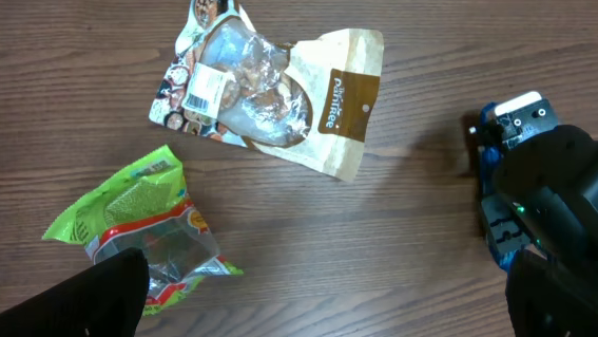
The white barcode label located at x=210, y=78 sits 34 cm from the camera.
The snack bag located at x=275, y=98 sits 35 cm from the camera.
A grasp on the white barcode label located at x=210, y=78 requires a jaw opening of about 4 cm.
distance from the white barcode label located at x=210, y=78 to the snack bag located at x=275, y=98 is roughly 7 cm
